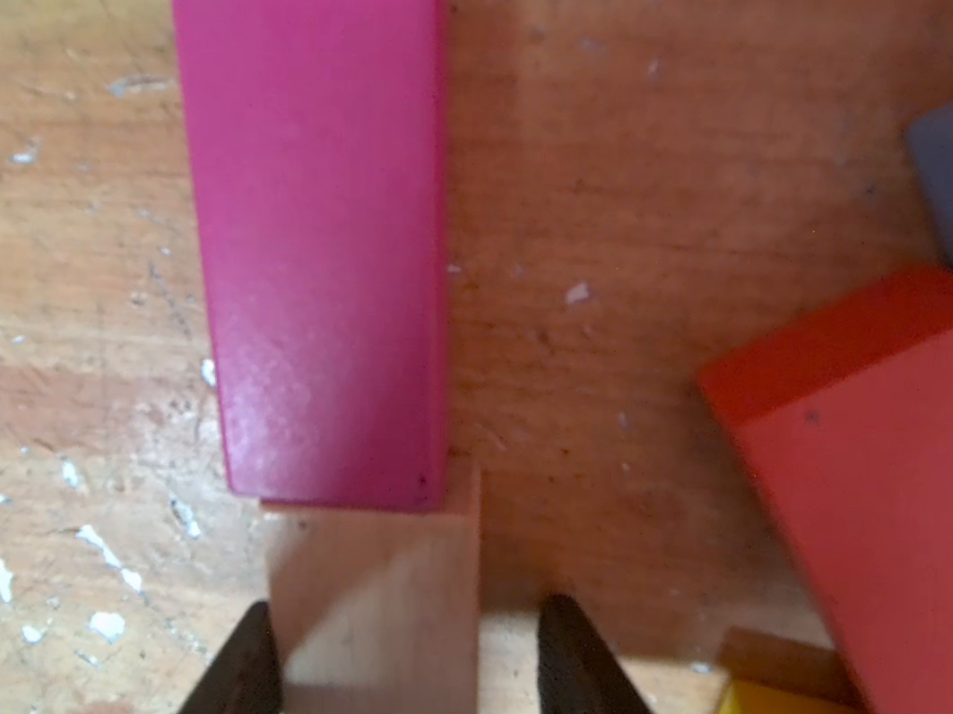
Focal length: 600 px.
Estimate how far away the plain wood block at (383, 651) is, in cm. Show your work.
Physical span ≈ 2.8 cm
Opposite edges: (280, 652), (478, 651)
Apparent span = √((478 - 280)² + (652 - 651)²) = 198 px
Depth = focal length · physical span / apparent span = 600 · 2.8 / 198 = 8.5 cm
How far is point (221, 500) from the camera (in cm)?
9.8
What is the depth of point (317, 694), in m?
0.087
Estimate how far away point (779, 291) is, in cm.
7.8
